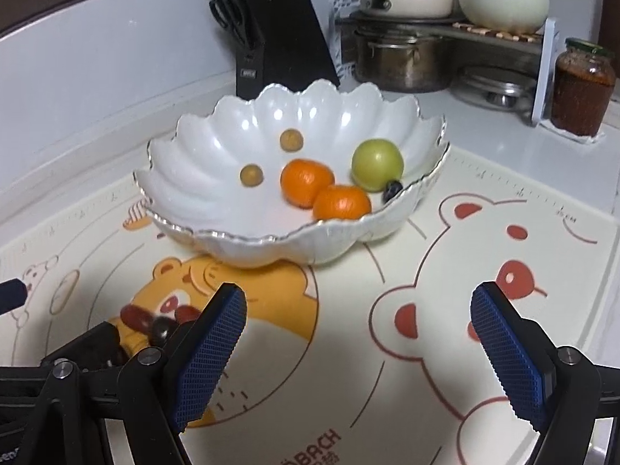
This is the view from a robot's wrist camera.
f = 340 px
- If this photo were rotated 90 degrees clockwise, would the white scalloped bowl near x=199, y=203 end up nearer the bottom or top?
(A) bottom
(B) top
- B
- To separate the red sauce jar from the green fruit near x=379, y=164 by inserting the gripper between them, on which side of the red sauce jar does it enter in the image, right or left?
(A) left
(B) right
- A
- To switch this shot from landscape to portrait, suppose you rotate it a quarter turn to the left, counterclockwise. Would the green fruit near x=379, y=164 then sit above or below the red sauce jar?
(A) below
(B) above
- A
